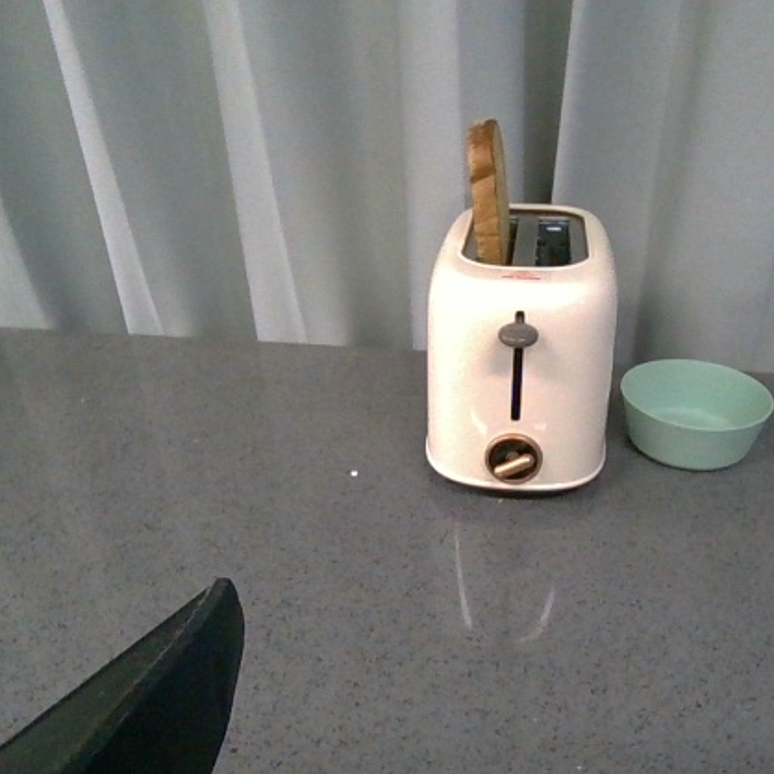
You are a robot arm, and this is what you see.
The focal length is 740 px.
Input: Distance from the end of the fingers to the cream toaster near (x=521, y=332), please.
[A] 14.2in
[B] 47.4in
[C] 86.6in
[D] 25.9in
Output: A
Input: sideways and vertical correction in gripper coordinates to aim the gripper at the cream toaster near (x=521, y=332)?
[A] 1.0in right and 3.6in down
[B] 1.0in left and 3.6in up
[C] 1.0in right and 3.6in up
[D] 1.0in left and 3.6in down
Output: A
